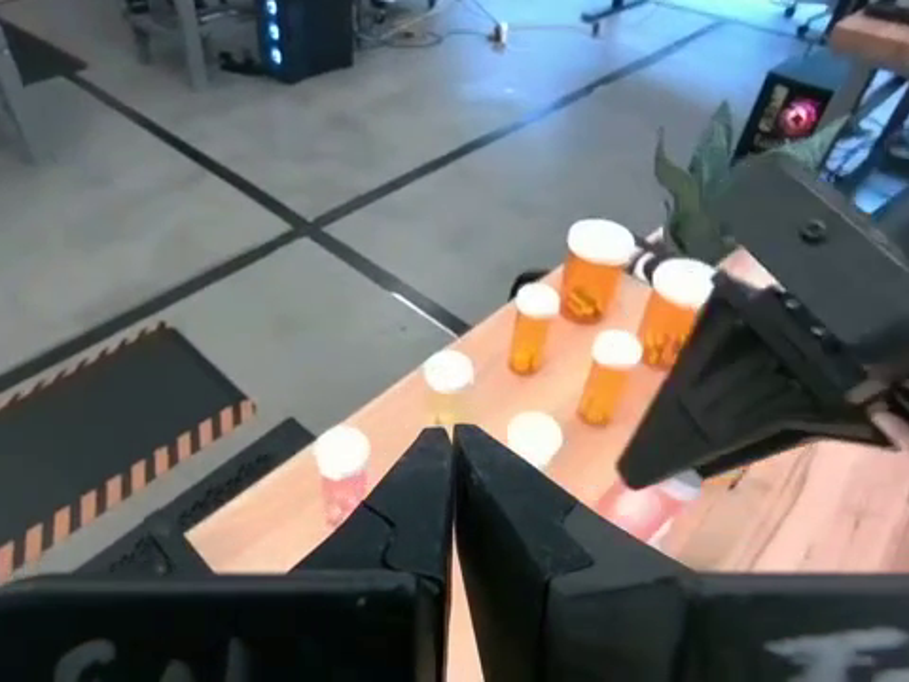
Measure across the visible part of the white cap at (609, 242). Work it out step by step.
Actual size ≈ 4.6 cm
Endpoints: (569, 242), (635, 242)
Apparent size = 635 - 569 = 66 px
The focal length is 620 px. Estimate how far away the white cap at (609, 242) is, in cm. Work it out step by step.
Distance = focal length · actual size / apparent size = 620 · 4.6 / 66 = 43.2 cm
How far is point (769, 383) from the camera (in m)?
0.191
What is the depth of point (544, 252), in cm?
225.5
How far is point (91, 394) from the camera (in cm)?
172.7
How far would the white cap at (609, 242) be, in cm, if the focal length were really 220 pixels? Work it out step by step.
Distance = focal length · actual size / apparent size = 220 · 4.6 / 66 = 15.3 cm
